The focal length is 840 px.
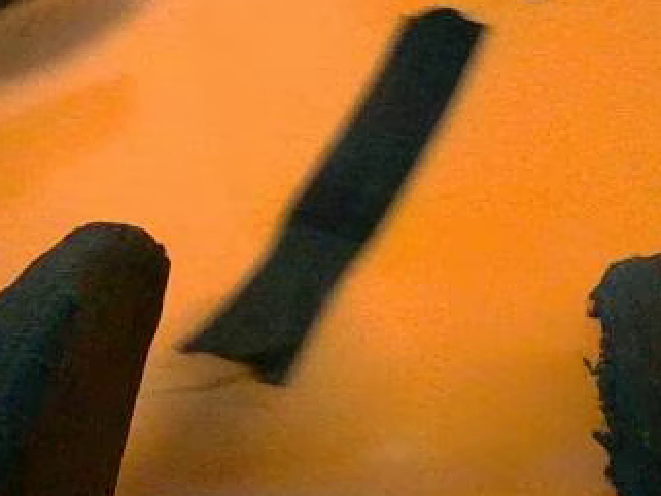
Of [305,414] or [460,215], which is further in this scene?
[460,215]

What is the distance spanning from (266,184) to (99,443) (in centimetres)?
7.2

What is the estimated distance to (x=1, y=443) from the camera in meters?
0.063

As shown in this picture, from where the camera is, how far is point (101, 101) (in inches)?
6.53

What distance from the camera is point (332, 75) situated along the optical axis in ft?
0.526

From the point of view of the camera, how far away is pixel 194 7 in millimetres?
180

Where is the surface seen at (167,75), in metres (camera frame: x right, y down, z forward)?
(-0.034, -0.036, 0.168)

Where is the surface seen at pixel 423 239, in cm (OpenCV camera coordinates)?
(1.4, -0.1, 13.1)

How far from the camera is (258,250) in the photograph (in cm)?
13.6

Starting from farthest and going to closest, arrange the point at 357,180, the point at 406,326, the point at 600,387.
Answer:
the point at 357,180 → the point at 406,326 → the point at 600,387

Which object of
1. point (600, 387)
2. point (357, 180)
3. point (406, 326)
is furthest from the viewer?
point (357, 180)

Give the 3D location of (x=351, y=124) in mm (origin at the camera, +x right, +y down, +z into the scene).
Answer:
(4, -23, 151)

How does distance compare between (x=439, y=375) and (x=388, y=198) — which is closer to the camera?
(x=439, y=375)

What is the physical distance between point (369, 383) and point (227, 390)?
0.020m

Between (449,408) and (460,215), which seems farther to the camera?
(460,215)

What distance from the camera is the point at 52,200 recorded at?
0.487 ft

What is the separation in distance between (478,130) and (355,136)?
0.022m

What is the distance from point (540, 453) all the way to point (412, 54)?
3.42 inches

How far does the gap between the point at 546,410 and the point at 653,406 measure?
1.8 cm

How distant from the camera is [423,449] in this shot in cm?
10.3

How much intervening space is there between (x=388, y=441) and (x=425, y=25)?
9.2 centimetres

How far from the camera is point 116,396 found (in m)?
0.087

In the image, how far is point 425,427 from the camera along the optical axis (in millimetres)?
105
